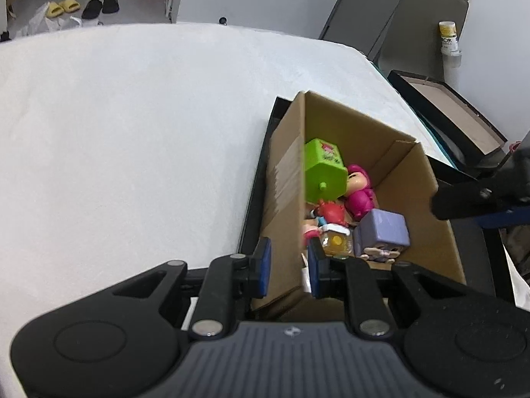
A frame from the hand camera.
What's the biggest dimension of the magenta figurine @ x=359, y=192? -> Approximately 2.5 inches.
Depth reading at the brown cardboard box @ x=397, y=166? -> I'd estimate 13.0 inches.
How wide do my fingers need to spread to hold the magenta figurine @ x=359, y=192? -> 1.2 inches, roughly.
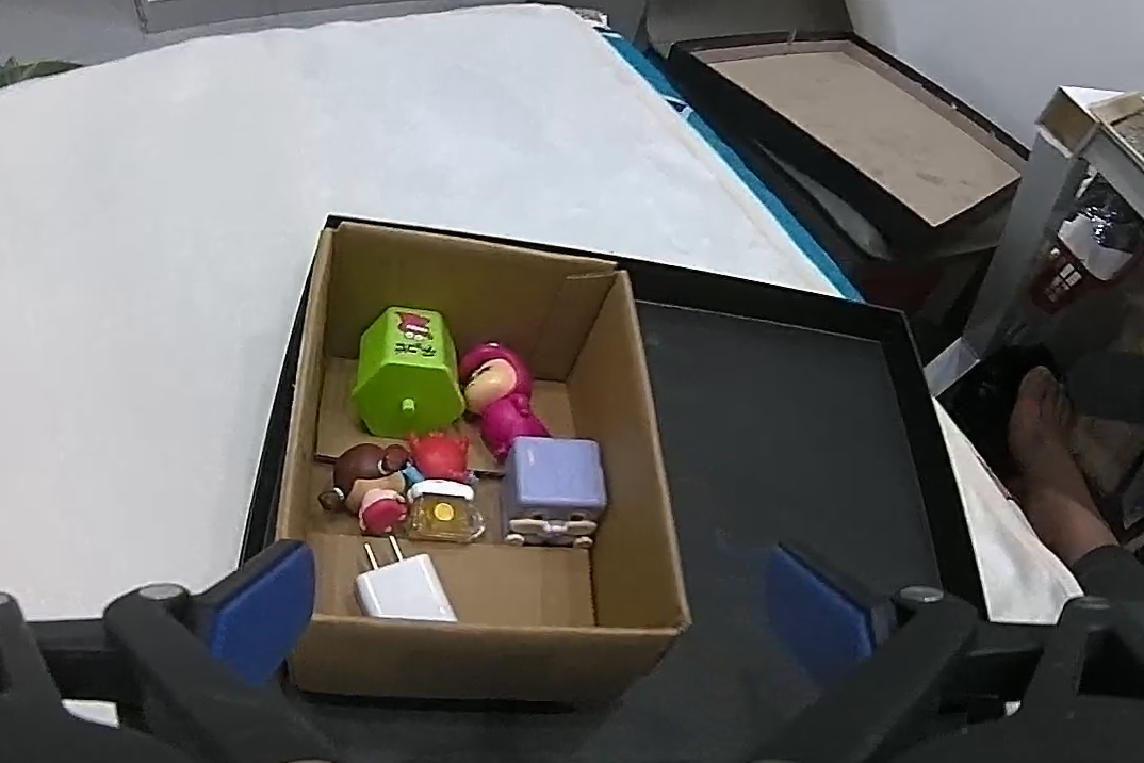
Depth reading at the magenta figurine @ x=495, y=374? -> I'd estimate 16.2 inches.
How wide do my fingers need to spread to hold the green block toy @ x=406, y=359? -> 1.9 inches, roughly.
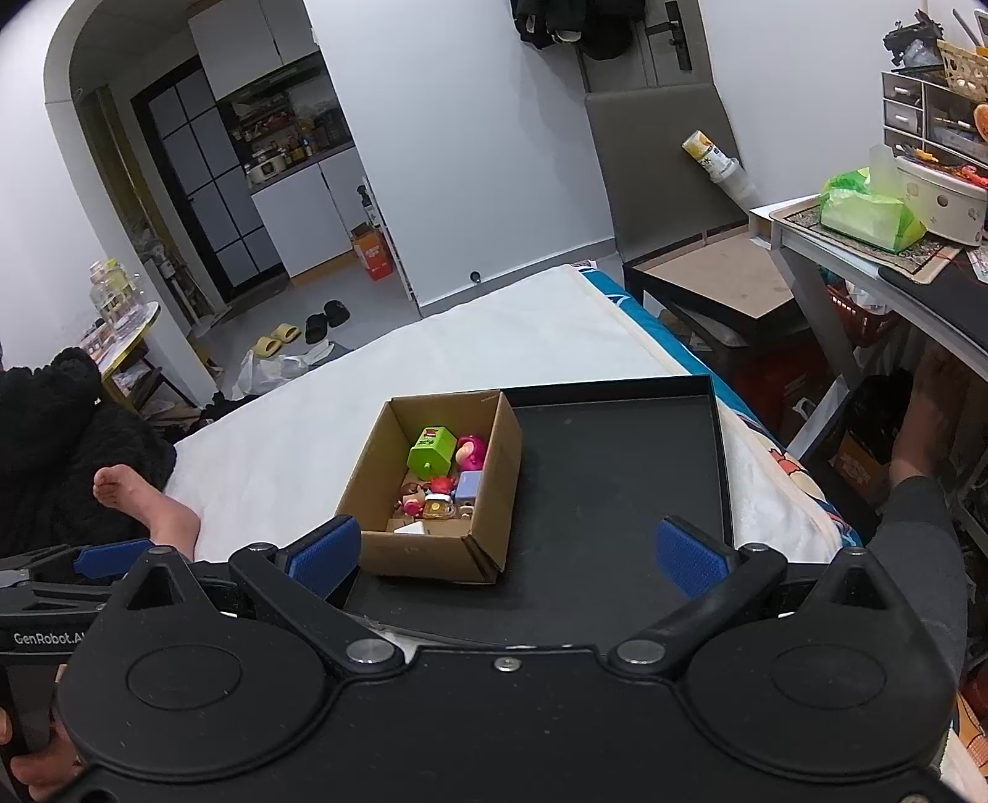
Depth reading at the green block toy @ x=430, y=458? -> I'd estimate 21.1 inches.
